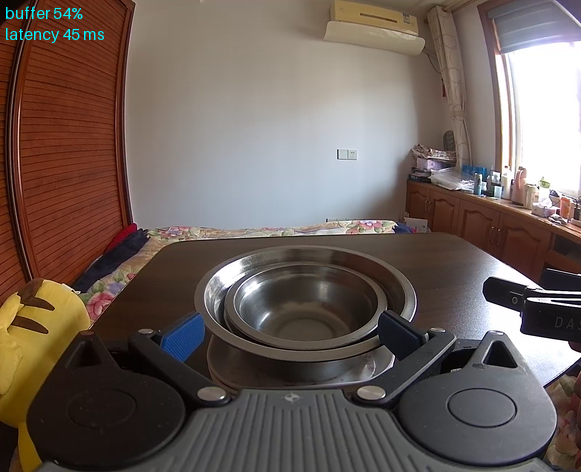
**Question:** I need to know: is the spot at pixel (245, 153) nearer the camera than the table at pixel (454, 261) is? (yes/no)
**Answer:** no

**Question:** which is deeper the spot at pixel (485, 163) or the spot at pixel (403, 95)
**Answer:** the spot at pixel (403, 95)

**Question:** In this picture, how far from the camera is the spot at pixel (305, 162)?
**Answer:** 2.13 meters

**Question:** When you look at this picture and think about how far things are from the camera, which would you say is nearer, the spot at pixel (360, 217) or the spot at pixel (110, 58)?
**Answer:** the spot at pixel (110, 58)

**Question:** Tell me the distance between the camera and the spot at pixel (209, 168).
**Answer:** 2.05 meters

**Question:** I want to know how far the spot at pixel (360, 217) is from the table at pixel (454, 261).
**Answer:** 1.94 meters

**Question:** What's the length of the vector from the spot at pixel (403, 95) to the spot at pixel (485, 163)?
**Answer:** 0.94 meters

